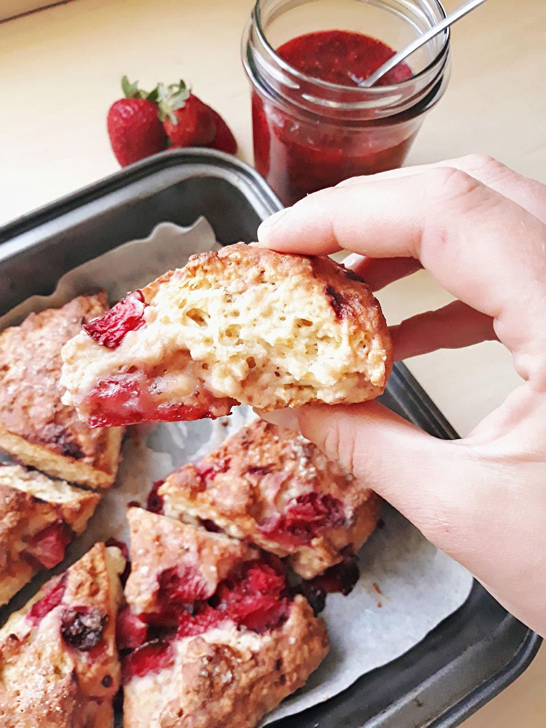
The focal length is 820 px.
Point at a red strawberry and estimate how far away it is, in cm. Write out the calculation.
Location: (135, 125)
Edge pixels: (125, 75), (136, 161)
Span in pixels = √((136 - 125)² + (161 - 75)²) = 87 px
Physical span ≈ 4.1 cm
Depth = focal length × physical span / span in pixels = 820 × 4.1 / 87 = 38.6 cm
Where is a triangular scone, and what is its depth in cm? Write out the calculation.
Location: (231, 342)
Edge pixels: (62, 371), (383, 319)
Span in pixels = √((383 - 62)² + (371 - 319)²) = 325 px
Physical span ≈ 10.1 cm
Depth = focal length × physical span / span in pixels = 820 × 10.1 / 325 = 25.5 cm
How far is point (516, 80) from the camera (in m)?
0.447
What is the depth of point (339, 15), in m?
0.375
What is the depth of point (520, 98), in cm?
44.3
